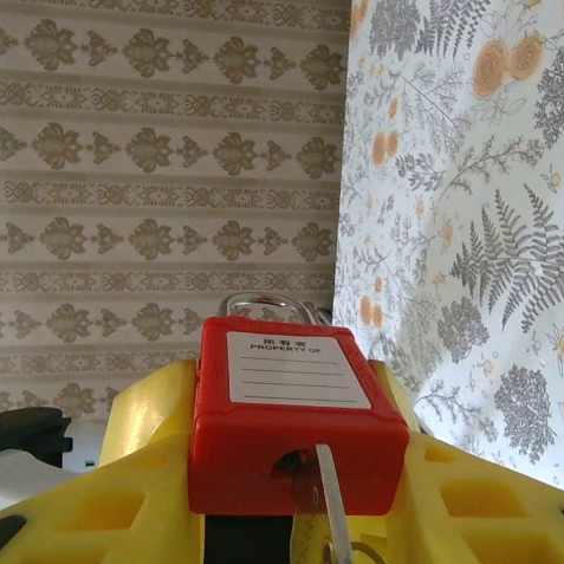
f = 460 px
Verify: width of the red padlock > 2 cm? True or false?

True.

